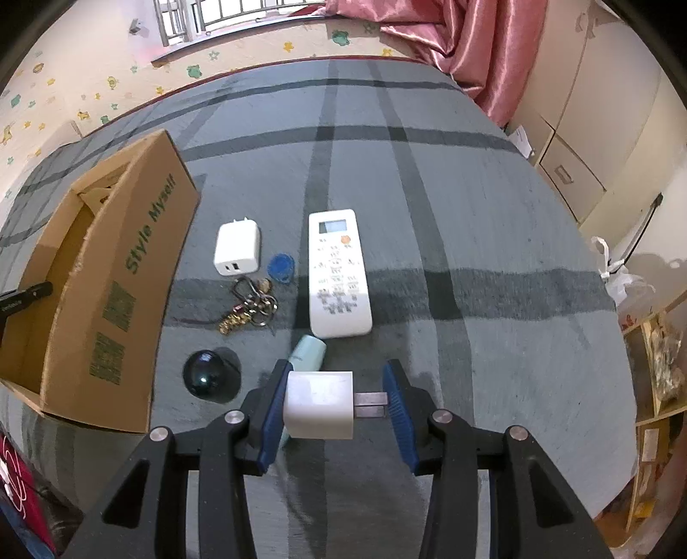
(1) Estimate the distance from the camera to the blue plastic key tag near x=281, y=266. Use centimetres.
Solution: 24.4 centimeters
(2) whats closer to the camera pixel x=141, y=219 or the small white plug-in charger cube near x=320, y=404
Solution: the small white plug-in charger cube near x=320, y=404
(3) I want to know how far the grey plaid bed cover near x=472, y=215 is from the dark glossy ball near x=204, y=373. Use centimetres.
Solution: 30.7 centimeters
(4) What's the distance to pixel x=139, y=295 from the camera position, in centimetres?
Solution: 18.3 centimeters
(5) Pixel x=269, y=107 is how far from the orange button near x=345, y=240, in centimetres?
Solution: 43.1 centimeters
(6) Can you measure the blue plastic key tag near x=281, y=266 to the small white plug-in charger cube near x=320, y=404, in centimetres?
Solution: 16.7 centimeters
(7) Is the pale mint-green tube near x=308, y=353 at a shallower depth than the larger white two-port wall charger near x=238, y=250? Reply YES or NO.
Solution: YES
